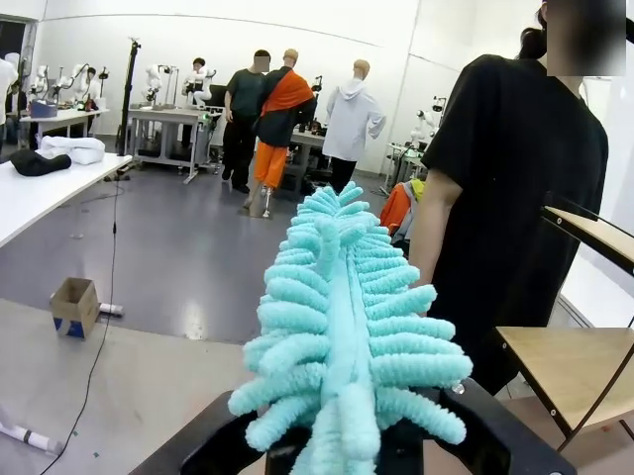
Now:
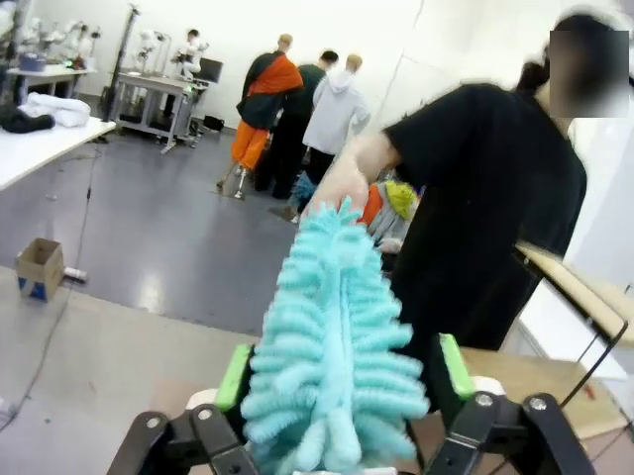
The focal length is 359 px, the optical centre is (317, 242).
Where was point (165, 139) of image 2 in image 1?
[187, 168]
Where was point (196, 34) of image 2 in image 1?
[202, 62]
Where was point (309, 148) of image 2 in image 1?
[330, 159]
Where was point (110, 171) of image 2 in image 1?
[135, 206]
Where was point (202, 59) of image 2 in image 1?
[212, 86]
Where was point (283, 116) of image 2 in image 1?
[300, 131]
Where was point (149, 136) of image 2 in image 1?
[170, 167]
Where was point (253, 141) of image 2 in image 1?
[273, 159]
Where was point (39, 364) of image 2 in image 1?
[81, 400]
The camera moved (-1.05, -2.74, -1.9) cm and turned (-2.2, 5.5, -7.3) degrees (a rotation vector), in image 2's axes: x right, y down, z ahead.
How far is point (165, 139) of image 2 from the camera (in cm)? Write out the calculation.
Match in image 1: (187, 168)
Lens distortion: too large to triangulate
Depth ≈ 421.9 cm
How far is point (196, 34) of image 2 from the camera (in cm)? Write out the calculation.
Match in image 1: (202, 62)
Lens distortion: too large to triangulate
Depth ≈ 372.0 cm
